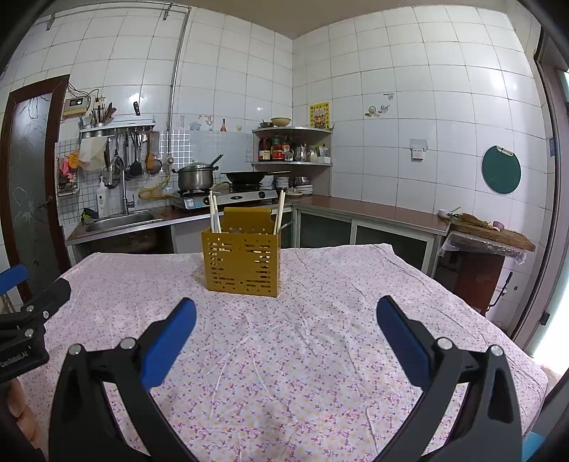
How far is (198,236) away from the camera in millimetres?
1254

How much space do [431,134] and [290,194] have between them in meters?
1.364

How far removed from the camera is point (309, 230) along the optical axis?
1.661 metres

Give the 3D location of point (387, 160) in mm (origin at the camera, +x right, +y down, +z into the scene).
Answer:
(846, -602, 1608)

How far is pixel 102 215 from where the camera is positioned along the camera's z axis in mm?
1130

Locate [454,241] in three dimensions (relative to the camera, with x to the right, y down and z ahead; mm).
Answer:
(935, 47, 941)

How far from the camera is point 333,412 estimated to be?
0.598 feet

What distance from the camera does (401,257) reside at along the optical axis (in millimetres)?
1145

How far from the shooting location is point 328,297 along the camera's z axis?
16.98 inches

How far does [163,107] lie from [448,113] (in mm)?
2186

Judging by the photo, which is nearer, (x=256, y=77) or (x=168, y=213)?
(x=168, y=213)

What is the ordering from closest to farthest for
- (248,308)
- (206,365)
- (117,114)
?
1. (206,365)
2. (248,308)
3. (117,114)

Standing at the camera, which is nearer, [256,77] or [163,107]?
[163,107]

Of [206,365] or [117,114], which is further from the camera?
[117,114]

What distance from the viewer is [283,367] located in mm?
256

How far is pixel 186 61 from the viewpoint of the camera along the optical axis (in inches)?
50.36

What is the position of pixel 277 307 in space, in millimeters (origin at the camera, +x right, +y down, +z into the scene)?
(-15, 140, 397)

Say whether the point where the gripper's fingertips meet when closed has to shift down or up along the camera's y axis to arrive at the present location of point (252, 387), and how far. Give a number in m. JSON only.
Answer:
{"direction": "down", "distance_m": 0.155}

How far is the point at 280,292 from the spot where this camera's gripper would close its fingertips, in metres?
0.332

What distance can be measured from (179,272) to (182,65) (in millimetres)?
1790

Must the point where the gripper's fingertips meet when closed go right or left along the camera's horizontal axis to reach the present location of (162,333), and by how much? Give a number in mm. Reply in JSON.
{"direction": "left", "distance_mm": 51}

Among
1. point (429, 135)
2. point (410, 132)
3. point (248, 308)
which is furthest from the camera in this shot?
point (410, 132)

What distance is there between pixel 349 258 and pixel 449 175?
4.286ft

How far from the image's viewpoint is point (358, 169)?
1820 mm

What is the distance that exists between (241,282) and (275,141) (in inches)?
71.27

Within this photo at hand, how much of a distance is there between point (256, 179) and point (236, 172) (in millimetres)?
158

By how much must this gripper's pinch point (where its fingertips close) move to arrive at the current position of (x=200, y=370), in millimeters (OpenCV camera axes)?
(-115, 149, 108)
